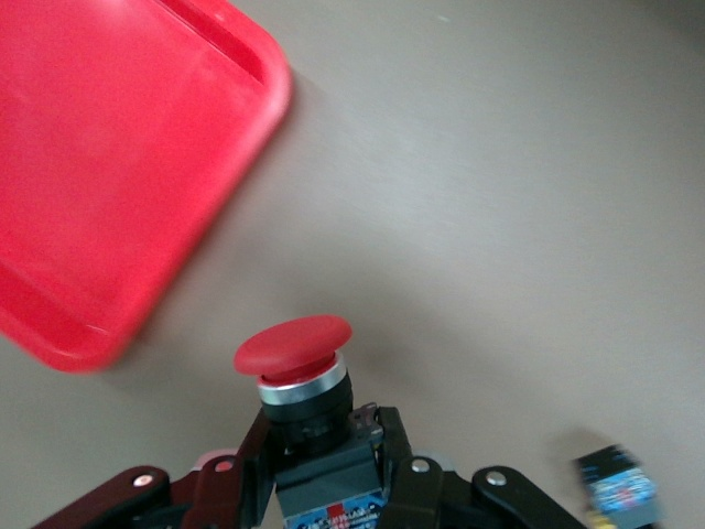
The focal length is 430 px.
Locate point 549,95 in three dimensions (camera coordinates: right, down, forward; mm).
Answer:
(125, -113, 274)

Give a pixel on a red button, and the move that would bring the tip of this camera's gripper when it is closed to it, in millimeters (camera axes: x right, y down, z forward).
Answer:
[296, 364], offset (-8, -33, -33)

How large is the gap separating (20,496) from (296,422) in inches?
13.44

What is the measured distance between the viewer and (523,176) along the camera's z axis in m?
0.281

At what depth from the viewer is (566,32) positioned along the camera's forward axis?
0.886ft

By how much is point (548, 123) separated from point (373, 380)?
208 mm

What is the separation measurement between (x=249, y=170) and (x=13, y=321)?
7.38 inches

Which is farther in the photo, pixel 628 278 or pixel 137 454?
pixel 137 454

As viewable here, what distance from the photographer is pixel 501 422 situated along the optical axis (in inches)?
11.74

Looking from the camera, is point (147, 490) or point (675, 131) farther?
point (675, 131)

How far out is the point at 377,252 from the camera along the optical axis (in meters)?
0.292

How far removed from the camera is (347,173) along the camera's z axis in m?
0.288

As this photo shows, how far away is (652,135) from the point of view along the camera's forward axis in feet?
0.894

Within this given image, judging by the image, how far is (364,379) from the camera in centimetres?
30.2

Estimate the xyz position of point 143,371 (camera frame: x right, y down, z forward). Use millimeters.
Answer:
(-157, 76, 313)

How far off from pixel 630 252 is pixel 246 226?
0.259m

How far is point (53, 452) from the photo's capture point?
12.84 inches

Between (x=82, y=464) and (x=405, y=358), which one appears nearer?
(x=405, y=358)
